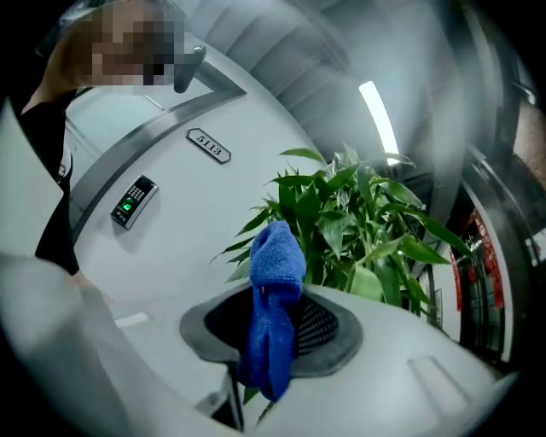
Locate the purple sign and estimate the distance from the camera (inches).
There isn't a purple sign in this view.
What's the distance from my viewpoint to the spot at x=357, y=113, in inches? Round it.
Around 50 inches.
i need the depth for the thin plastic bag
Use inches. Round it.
I can't spot any thin plastic bag.
